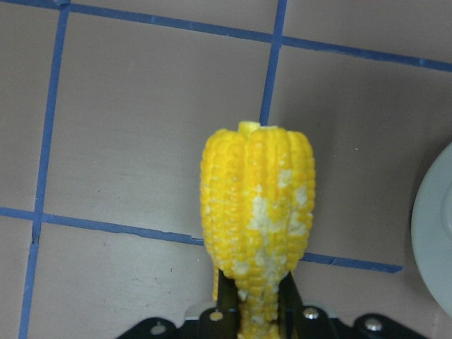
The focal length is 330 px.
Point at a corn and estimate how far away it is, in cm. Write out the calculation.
Position in the image: (258, 174)
Edge pixels: (203, 230), (308, 230)
Size in the image = 308 − 203 = 105 px
Actual size ≈ 4.4 cm
Distance = focal length × actual size ÷ size in the image = 330 × 4.4 ÷ 105 = 13.8 cm
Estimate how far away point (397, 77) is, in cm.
36.9
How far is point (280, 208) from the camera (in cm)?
12.8
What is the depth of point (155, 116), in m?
0.370
